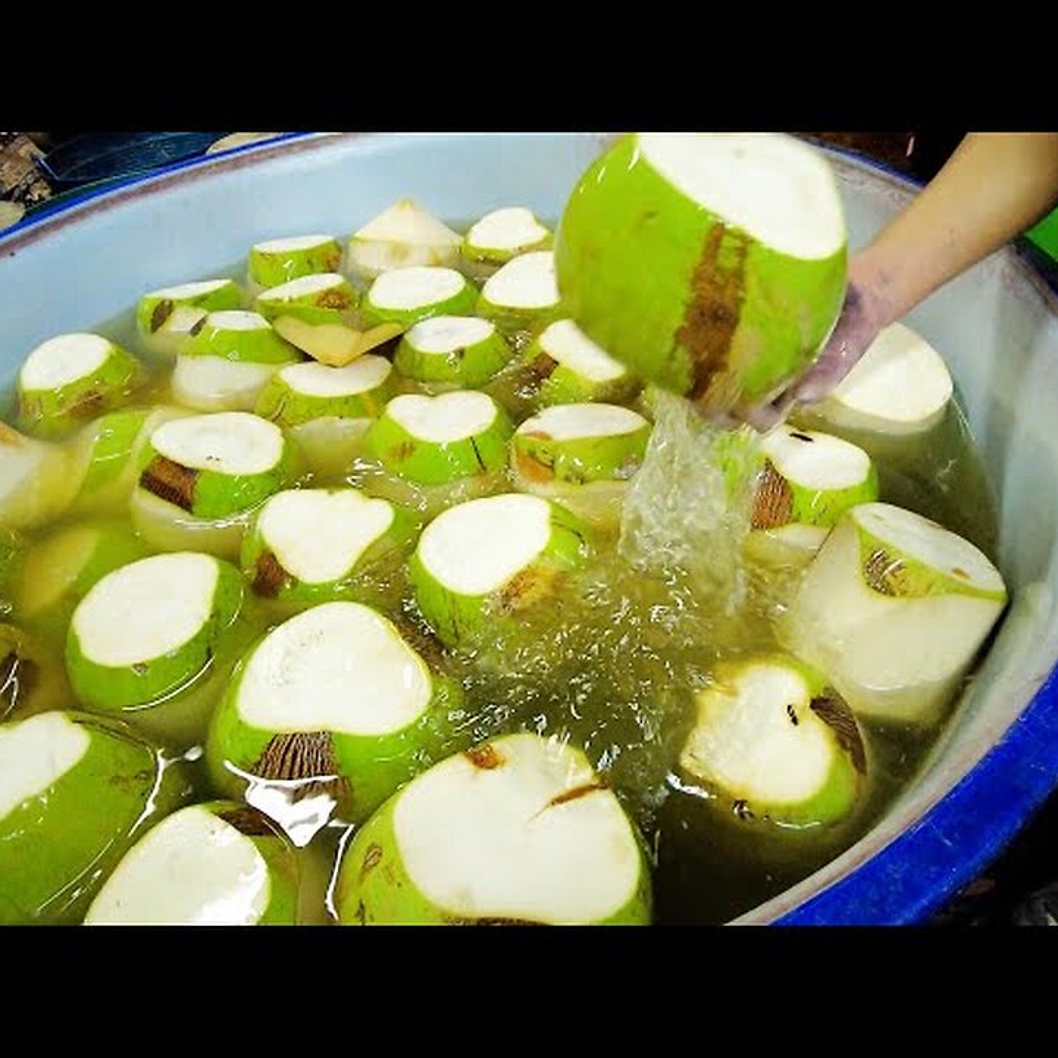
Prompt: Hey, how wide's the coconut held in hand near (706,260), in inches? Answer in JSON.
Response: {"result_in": 6.5}

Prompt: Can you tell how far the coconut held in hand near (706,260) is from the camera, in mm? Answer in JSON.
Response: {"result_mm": 647}

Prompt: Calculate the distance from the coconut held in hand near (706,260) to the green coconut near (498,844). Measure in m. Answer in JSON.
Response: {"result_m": 0.352}

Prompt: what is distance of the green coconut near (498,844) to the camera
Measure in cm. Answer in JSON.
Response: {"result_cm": 66.9}

